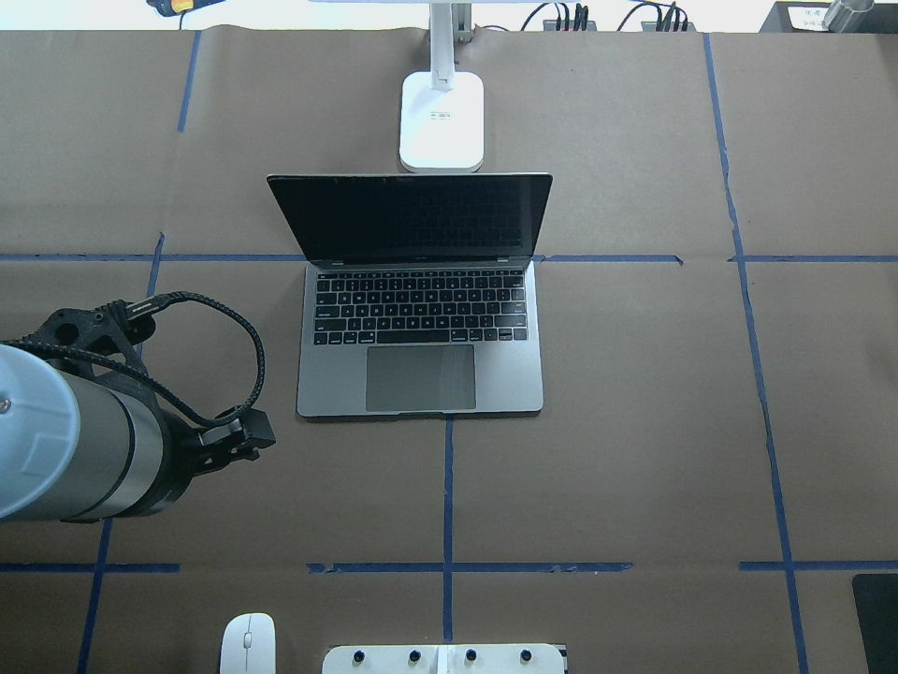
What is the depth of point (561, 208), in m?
0.928
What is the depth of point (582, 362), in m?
0.850
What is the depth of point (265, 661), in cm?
69.9
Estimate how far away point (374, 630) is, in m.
0.733
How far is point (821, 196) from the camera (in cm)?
93.8
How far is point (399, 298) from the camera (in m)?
0.863
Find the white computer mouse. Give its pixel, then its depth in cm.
(249, 639), 70.7 cm
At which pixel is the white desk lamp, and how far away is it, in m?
(441, 109), 0.960 m
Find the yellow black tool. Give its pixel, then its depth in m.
(169, 8), 1.191 m
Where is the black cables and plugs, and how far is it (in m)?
(670, 19), 1.134 m
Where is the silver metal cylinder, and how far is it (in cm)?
(840, 13), 107.5 cm
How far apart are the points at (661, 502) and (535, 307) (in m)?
0.288
